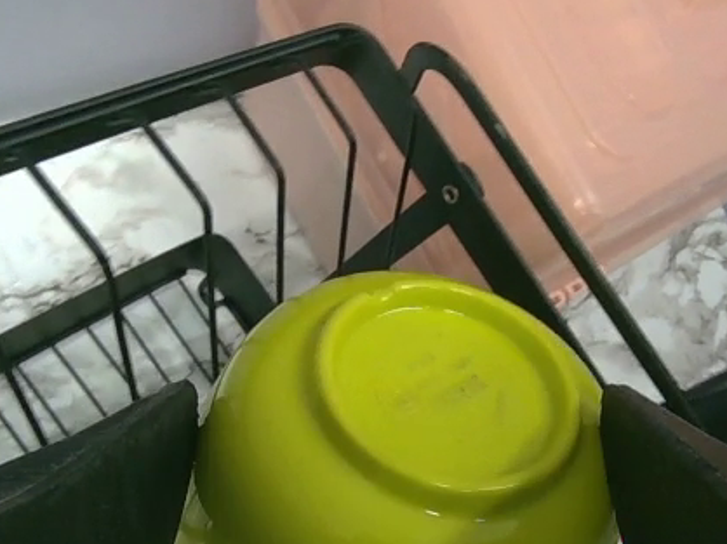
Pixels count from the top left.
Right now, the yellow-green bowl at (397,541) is 1.6 inches from the gripper tips.
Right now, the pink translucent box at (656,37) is 10.2 inches from the gripper tips.
